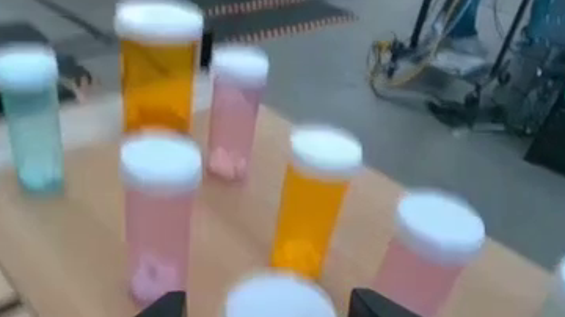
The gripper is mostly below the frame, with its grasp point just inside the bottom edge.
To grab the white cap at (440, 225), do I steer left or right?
right

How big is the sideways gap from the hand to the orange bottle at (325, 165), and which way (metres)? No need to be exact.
0.03 m right

